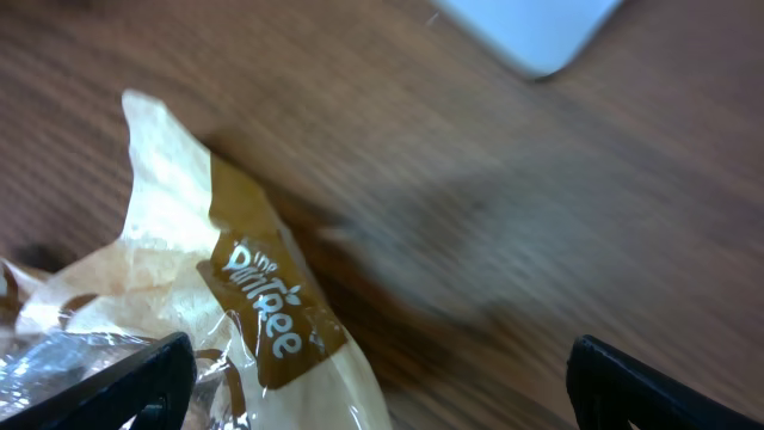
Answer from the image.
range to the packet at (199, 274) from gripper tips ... 80 mm
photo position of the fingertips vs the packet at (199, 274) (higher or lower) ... lower
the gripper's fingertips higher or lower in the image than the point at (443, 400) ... higher
